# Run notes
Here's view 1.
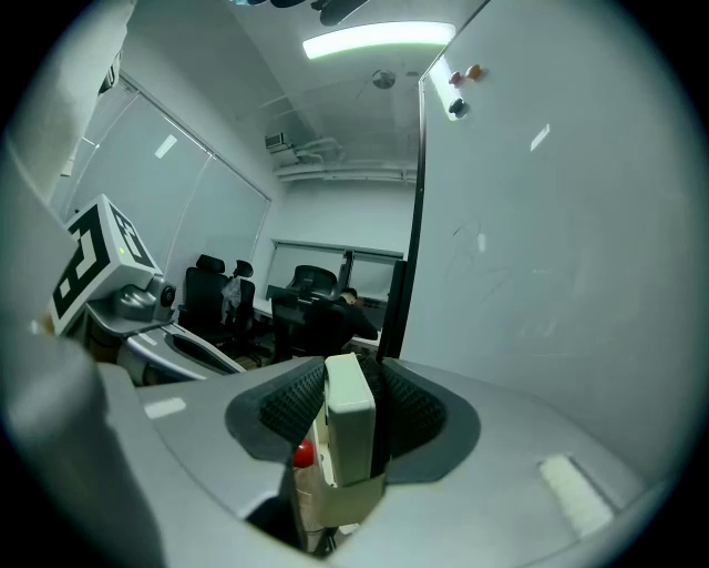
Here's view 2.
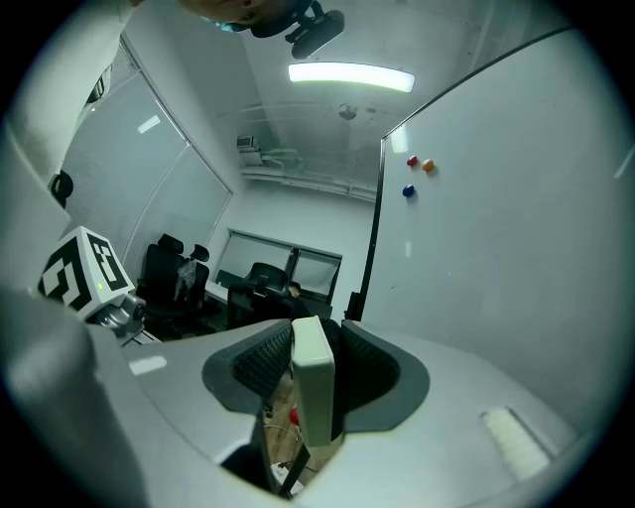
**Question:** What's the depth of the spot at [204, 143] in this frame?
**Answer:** About 1.51 m from the camera.

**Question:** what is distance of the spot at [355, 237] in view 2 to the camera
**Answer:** About 2.28 m from the camera.

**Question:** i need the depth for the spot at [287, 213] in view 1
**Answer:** It's roughly 2.52 m from the lens.

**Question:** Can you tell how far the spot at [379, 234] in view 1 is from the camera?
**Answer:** The spot at [379, 234] in view 1 sits about 2.15 m away.

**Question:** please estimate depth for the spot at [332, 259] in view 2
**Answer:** About 2.37 m from the camera.

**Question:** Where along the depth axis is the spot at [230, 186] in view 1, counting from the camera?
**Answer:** Roughly 1.68 m.

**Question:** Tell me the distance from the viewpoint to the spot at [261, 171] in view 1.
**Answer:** Somewhere near 2.02 m.

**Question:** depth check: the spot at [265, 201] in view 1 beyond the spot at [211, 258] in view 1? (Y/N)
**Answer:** Y

